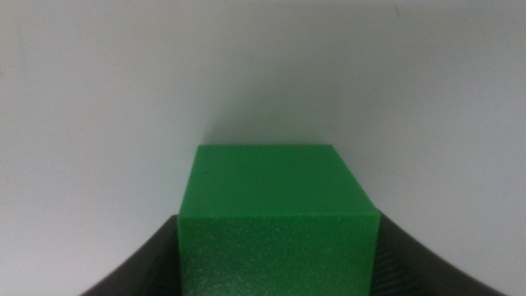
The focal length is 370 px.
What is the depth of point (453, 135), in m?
0.151
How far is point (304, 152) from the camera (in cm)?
14.0
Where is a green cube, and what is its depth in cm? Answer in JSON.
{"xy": [278, 220], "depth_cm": 9.3}
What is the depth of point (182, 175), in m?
0.144
